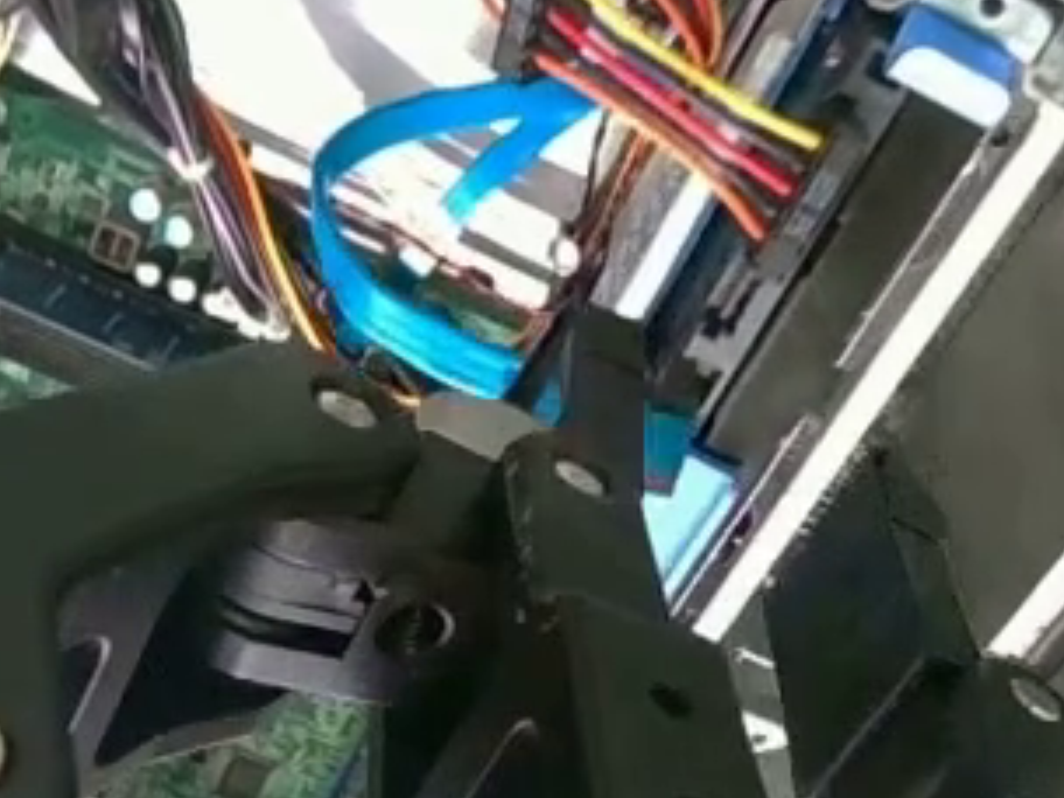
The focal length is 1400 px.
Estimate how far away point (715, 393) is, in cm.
22.0
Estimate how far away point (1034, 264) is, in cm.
33.7
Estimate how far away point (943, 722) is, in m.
0.115
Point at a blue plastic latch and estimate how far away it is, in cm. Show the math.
Pixel: (943, 57)
Opposite edges: (898, 35), (1012, 95)
Size in the image = sqrt((1012 - 898)**2 + (95 - 35)**2) = 129 px
Physical size ~ 1.7 cm
Distance = focal length * physical size / size in the image = 1400 * 1.7 / 129 = 18.4 cm
